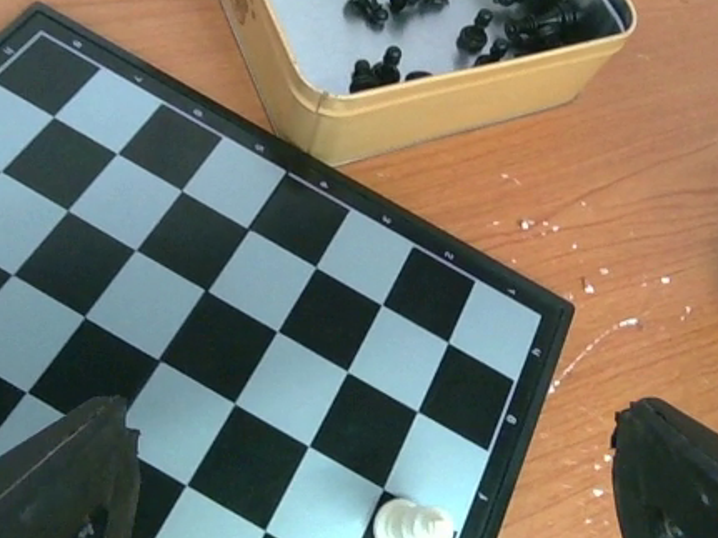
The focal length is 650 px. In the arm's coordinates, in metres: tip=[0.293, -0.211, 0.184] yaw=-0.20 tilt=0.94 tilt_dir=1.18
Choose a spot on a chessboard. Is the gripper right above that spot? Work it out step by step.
Chessboard: at (70, 234)
Going straight down, the gripper lands at: (270, 501)
Gap right in the image: about -0.084 m
Gap up in the image: about 0.094 m
Image right, in the arm's axes = (cos(yaw), sin(yaw)) = (cos(-0.20), sin(-0.20)) = (0.980, -0.199)
Image up, in the arm's axes = (-sin(yaw), cos(yaw)) = (0.199, 0.980)
Move = gap right * image right + gap up * image up = -0.084 * (0.980, -0.199) + 0.094 * (0.199, 0.980) = (-0.064, 0.109) m
Goal = tip + move = (0.293, -0.211) + (-0.064, 0.109) = (0.229, -0.102) m
Length of the move = sqrt((-0.064)^2 + 0.109^2) = 0.126 m
Lined up (within 0.02 m)? 0.126 >= 0.02, so no
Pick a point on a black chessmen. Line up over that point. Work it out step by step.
Black chessmen: at (470, 42)
Going straight down, the gripper lands at: (270, 501)
Gap right in the image: about 0.092 m
Gap up in the image: about 0.229 m
Image right, in the arm's axes = (cos(yaw), sin(yaw)) = (cos(-0.20), sin(-0.20)) = (0.980, -0.199)
Image up, in the arm's axes = (-sin(yaw), cos(yaw)) = (0.199, 0.980)
Move = gap right * image right + gap up * image up = 0.092 * (0.980, -0.199) + 0.229 * (0.199, 0.980) = (0.136, 0.206) m
Goal = tip + move = (0.293, -0.211) + (0.136, 0.206) = (0.429, -0.005) m
Length of the move = sqrt(0.136^2 + 0.206^2) = 0.247 m
Lined up already (within 0.02 m)? 0.247 >= 0.02, so no
